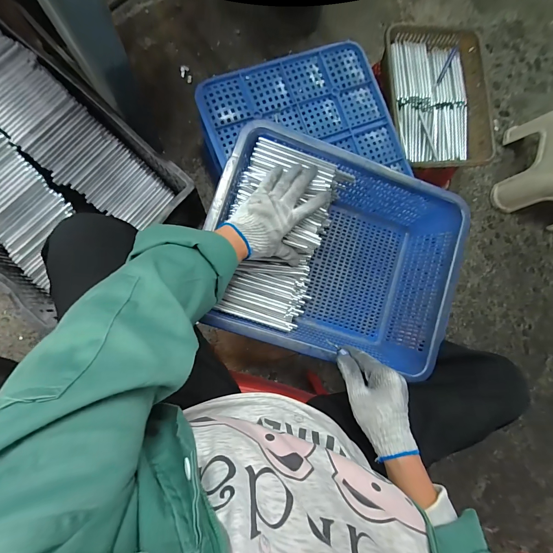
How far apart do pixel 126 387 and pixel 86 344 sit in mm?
45

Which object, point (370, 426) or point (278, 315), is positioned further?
point (278, 315)

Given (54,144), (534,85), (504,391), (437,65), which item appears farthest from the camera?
(534,85)

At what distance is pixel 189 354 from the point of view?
0.25 m

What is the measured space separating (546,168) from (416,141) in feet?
1.30

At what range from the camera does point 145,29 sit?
2.830 ft

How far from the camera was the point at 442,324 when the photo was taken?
20.73 inches

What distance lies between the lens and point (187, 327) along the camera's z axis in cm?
26.7

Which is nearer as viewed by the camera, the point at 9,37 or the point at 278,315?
the point at 278,315

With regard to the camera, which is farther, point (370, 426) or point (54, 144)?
point (54, 144)

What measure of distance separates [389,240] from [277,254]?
290 millimetres

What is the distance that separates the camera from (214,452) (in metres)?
0.23

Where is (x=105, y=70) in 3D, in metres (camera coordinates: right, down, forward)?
(-0.290, -0.349, 0.516)

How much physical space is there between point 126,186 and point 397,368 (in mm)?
716

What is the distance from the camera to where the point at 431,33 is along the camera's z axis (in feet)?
2.61

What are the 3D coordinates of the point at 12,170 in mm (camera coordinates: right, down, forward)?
(-535, -216, 616)

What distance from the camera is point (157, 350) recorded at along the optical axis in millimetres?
224

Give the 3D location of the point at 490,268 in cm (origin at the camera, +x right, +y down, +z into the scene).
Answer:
(67.1, -2.4, 95.2)

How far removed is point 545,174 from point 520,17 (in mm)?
706

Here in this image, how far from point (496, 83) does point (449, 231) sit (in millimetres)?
876

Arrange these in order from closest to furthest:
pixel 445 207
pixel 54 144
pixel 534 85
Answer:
pixel 445 207
pixel 54 144
pixel 534 85

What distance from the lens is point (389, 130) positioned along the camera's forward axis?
694 mm

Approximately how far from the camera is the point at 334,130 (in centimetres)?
67.4
